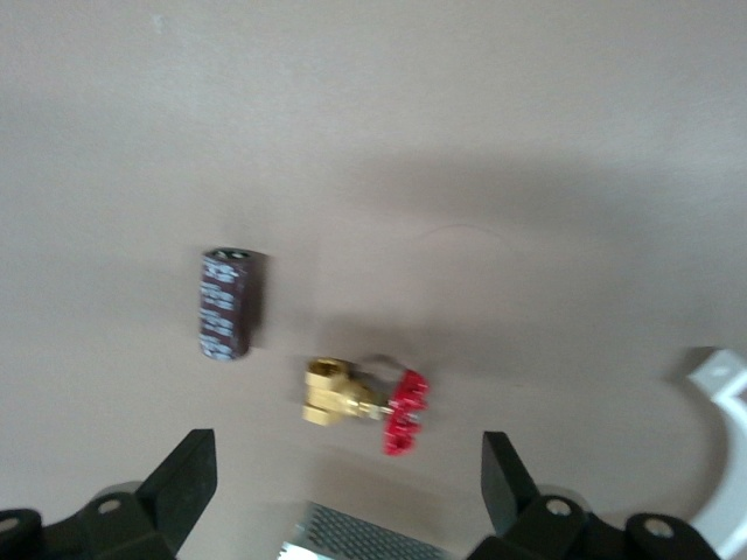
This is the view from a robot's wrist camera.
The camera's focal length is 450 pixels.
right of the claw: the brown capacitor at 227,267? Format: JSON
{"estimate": false}
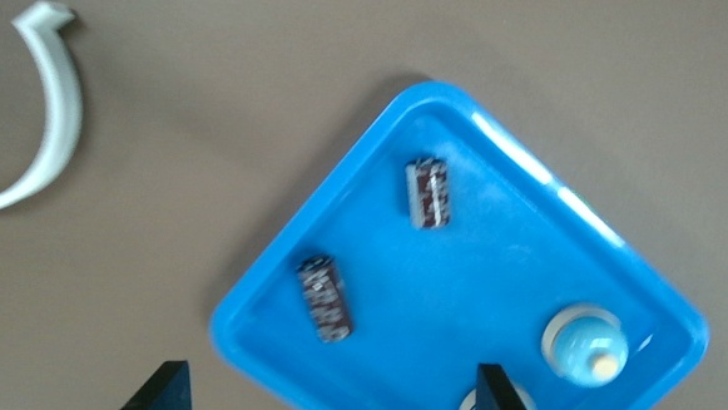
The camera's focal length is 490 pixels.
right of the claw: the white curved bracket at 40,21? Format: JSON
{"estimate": false}
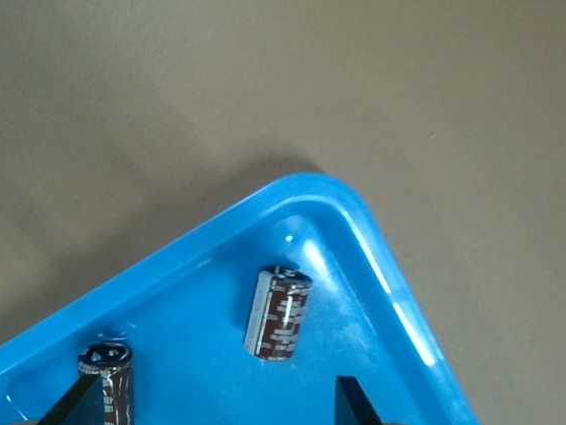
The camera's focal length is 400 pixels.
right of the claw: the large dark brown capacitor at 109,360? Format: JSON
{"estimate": false}
